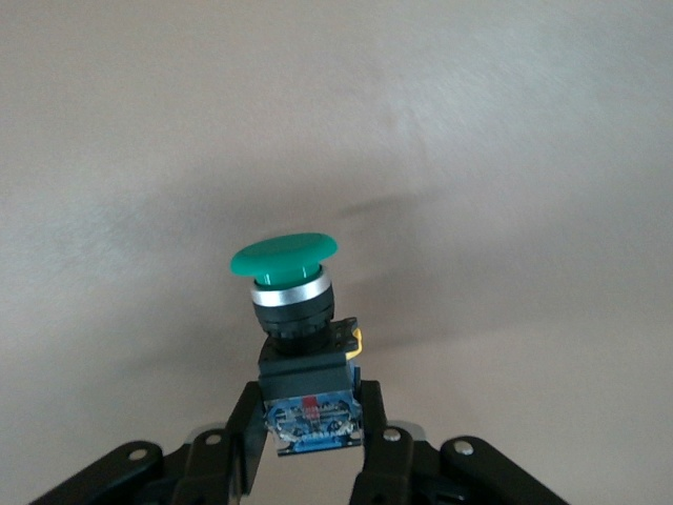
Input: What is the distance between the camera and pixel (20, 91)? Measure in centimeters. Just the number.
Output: 18.9
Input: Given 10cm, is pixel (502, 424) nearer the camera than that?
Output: No.
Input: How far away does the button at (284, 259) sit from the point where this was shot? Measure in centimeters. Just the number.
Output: 13.4
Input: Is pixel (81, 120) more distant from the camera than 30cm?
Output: No.
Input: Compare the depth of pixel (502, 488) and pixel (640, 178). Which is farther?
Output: pixel (640, 178)
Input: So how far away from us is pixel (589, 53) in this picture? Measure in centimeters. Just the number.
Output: 17.4
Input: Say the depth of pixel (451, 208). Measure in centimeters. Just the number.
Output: 19.3
